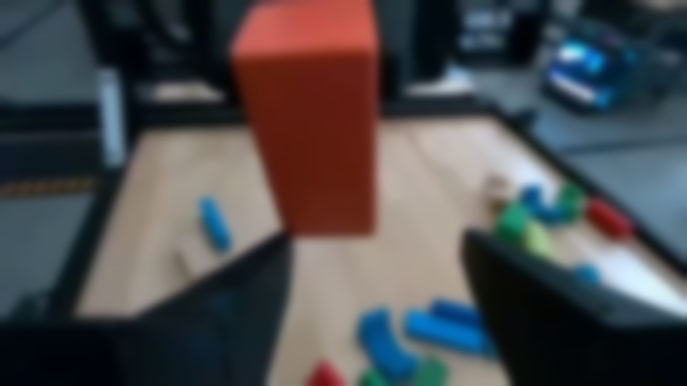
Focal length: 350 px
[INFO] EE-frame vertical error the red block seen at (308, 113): up by 4.4 centimetres
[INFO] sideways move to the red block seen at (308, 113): left by 1.8 centimetres
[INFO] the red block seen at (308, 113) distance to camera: 7.8 centimetres
